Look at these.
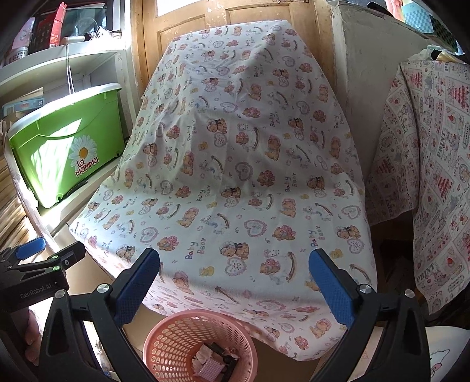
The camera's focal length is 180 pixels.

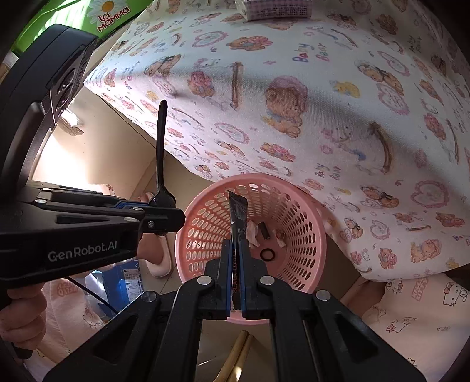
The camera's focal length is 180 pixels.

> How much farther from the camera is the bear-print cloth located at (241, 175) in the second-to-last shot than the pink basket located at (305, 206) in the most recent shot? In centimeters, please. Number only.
7.4
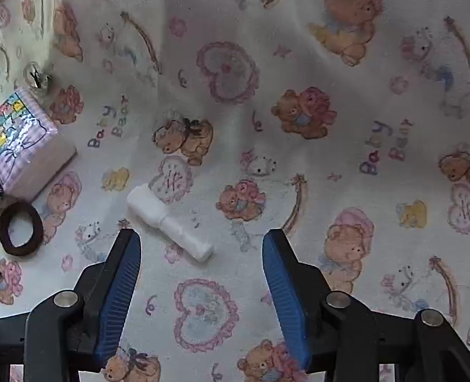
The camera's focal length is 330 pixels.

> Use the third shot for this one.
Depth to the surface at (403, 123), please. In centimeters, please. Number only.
14.4
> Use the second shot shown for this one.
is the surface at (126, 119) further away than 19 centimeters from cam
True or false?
True
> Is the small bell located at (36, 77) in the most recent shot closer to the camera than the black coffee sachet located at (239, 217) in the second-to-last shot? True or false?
False
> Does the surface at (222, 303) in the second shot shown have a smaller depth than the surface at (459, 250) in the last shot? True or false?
True
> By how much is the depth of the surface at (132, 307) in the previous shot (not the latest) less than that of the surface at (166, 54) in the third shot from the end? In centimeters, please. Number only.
37.5
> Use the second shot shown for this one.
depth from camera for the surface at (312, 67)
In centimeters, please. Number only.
8.0
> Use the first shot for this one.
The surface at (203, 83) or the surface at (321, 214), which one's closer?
surface at (321, 214)
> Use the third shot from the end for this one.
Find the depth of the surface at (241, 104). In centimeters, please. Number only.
32.5
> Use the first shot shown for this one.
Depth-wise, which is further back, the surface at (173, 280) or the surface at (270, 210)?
surface at (270, 210)
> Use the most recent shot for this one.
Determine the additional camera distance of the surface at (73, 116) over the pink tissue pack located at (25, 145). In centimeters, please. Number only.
4.0
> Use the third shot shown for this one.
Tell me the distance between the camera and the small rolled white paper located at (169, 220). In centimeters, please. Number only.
16.7
